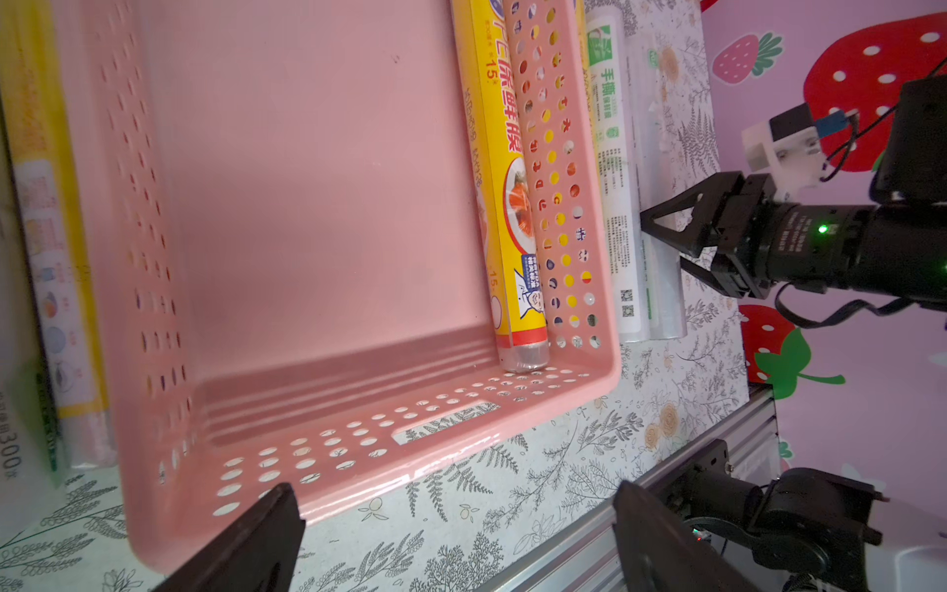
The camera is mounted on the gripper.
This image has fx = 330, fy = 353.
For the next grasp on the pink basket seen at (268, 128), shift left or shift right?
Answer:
Left
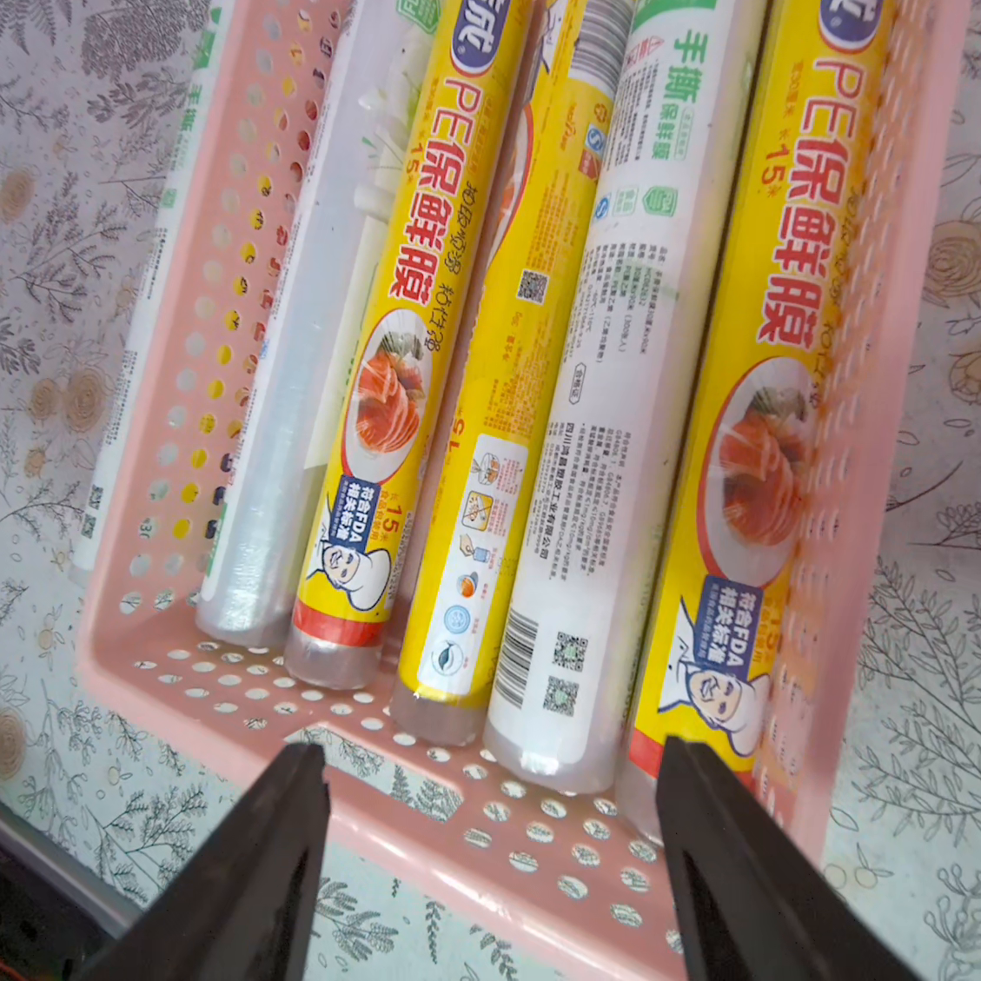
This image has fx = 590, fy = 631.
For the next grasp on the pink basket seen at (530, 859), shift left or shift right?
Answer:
Right
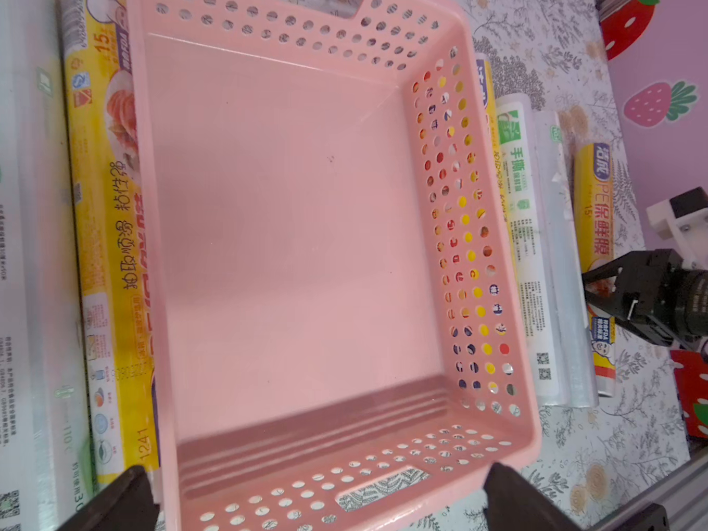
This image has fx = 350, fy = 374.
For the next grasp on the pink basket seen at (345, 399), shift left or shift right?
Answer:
Right
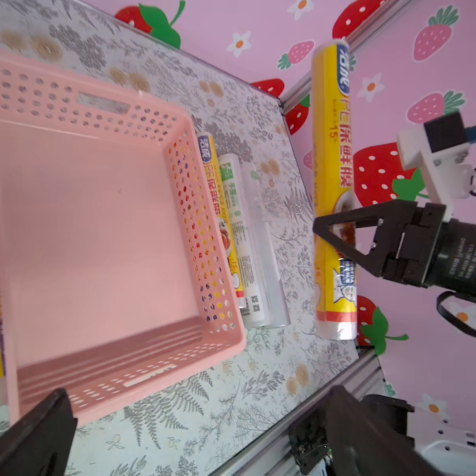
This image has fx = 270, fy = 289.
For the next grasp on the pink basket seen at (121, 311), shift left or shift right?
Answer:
Left
